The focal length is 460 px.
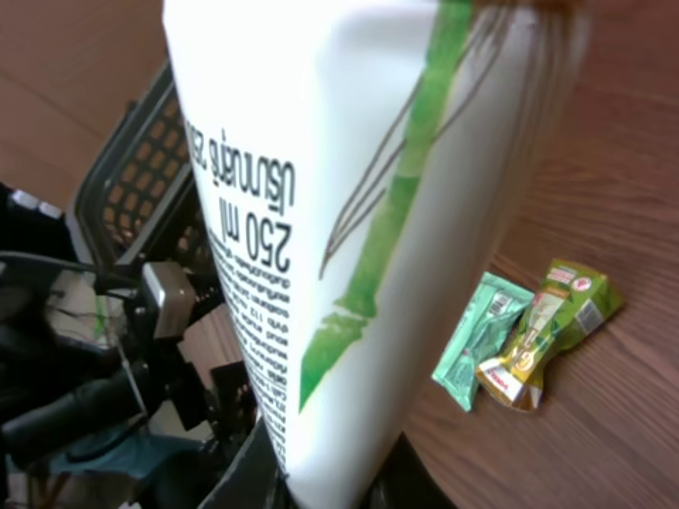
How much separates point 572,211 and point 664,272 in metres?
0.103

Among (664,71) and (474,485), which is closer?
(474,485)

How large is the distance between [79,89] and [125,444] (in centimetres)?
60.2

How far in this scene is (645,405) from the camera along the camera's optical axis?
366 millimetres

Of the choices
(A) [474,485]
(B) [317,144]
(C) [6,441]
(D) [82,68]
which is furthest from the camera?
(D) [82,68]

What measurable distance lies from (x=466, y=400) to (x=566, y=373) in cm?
9.1

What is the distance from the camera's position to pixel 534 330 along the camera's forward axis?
385 mm

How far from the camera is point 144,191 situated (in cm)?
68.7

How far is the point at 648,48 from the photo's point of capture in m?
0.491

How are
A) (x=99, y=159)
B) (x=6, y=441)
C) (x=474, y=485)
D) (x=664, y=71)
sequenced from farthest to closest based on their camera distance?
(x=99, y=159) → (x=664, y=71) → (x=474, y=485) → (x=6, y=441)

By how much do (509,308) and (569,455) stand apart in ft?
0.432

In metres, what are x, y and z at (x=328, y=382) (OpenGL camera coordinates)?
(-0.001, -0.017, -0.061)

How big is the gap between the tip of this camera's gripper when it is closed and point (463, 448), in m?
0.394

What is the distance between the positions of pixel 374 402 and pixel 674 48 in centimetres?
58.0

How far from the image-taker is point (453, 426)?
45.3cm

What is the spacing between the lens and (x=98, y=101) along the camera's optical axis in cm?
74.7

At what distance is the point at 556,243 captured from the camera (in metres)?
0.466

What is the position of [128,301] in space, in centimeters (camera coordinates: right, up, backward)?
(-15.2, -3.4, -32.4)

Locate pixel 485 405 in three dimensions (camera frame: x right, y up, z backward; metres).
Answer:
(0.140, -0.144, -0.442)

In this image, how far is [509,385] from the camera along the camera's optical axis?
1.239 feet

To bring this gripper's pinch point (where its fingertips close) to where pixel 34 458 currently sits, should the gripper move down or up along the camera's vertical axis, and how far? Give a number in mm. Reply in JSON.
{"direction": "down", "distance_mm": 106}

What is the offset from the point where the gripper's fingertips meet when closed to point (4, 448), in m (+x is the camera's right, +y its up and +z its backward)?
(-0.222, -0.097, -0.205)

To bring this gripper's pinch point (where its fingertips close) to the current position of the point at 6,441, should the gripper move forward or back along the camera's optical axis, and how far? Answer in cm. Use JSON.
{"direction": "forward", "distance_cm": 20.4}

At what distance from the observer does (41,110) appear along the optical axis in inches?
28.26

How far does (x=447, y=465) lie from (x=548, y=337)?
164mm

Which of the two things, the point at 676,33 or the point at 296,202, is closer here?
the point at 296,202
